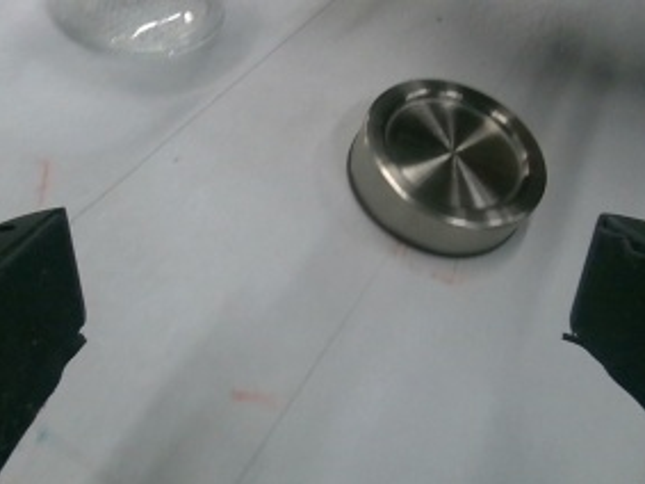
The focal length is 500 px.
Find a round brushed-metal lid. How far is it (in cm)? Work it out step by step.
Position in the image: (447, 163)
Endpoints: (364, 128), (531, 212)
Apparent size = √((531 - 364)² + (212 - 128)²) = 187 px
Real size ≈ 6.8 cm
Depth = focal length · real size / apparent size = 500 · 6.8 / 187 = 18.2 cm
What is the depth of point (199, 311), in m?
0.16
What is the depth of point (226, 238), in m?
0.17
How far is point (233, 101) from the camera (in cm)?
20.2
